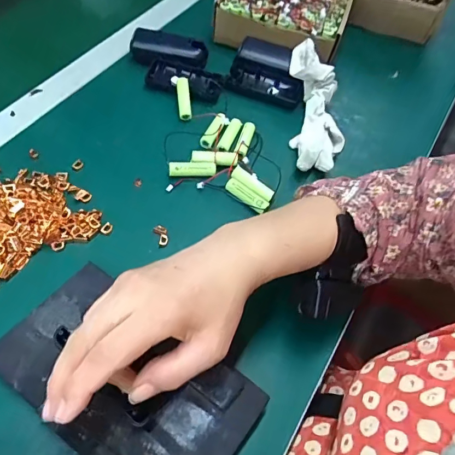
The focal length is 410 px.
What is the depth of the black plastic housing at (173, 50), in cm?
52.0
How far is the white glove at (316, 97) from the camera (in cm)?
46.6
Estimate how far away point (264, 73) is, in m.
0.499
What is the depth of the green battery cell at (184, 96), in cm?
48.4
